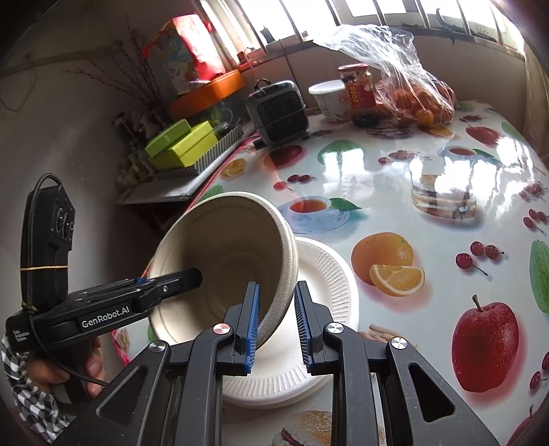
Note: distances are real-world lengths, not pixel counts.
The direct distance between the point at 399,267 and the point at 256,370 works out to 6.2 inches.
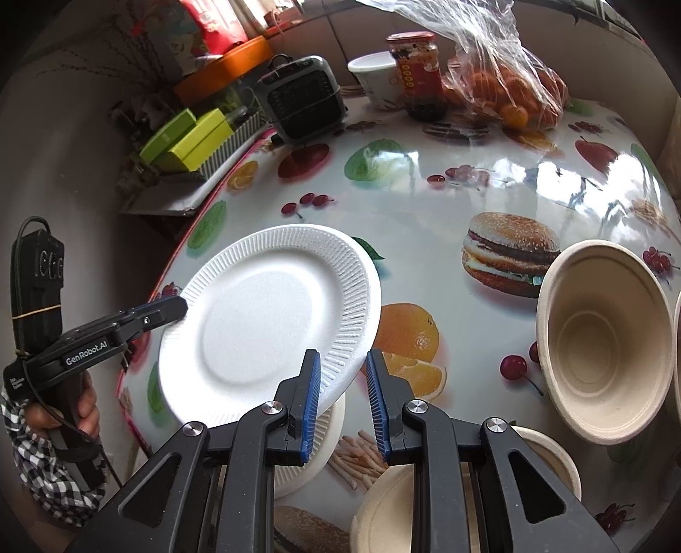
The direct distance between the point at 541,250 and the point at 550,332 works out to 3.3 inches.
